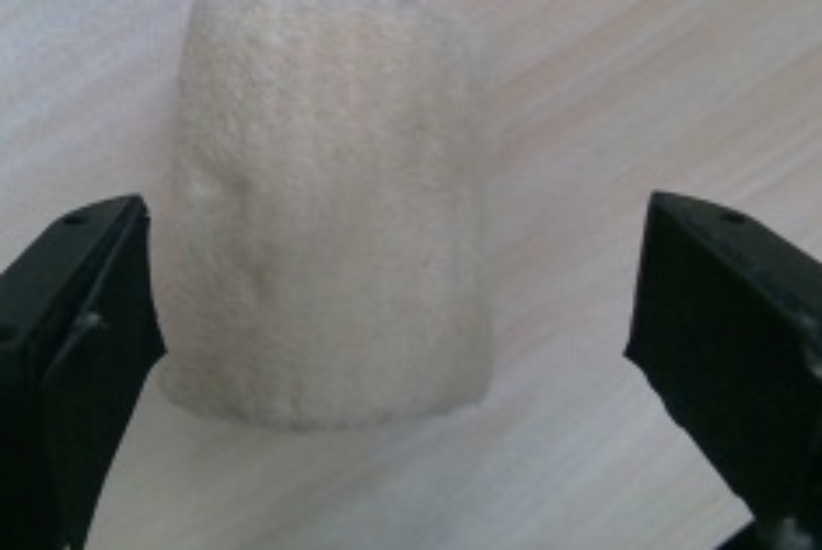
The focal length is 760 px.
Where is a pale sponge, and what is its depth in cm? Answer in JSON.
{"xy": [320, 257], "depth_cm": 12.7}
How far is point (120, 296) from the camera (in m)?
0.089
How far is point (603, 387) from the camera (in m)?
0.209
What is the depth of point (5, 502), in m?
0.069
